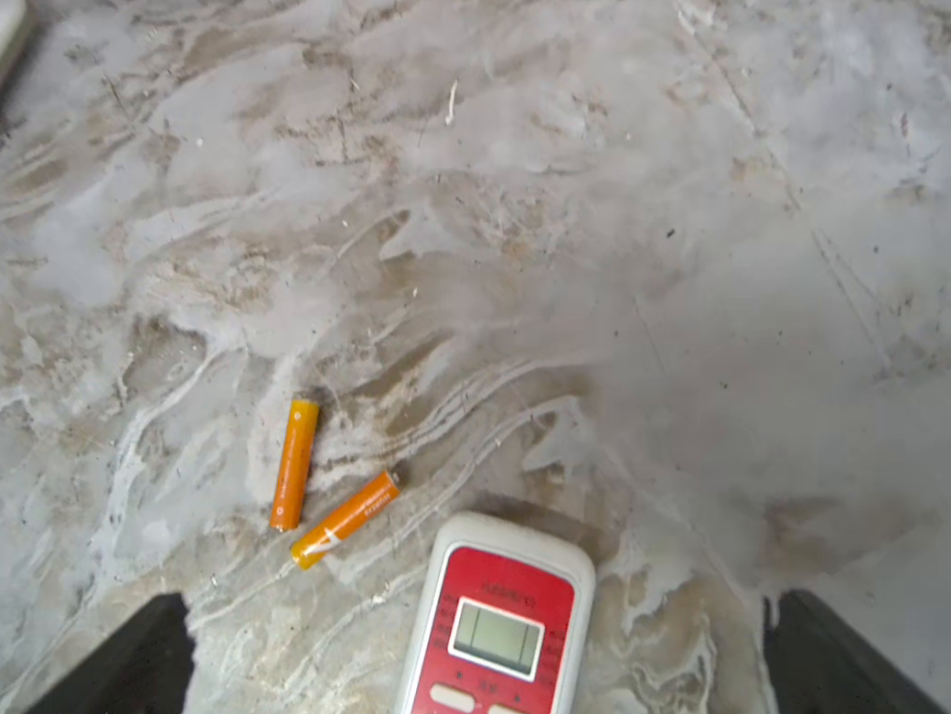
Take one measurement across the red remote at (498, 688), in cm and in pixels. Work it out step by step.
Real size ≈ 5.2 cm
Endpoints: (405, 666), (568, 705)
Size in the image = √((568 - 405)² + (705 - 666)²) = 168 px
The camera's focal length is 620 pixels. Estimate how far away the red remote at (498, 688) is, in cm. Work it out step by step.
Distance from the camera = focal length × real size / size in the image = 620 × 5.2 / 168 = 19.2 cm
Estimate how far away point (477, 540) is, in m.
0.201
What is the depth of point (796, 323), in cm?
22.3
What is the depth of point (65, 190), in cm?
26.7
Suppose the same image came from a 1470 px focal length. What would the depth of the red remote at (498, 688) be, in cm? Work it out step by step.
Distance from the camera = focal length × real size / size in the image = 1470 × 5.2 / 168 = 45.5 cm
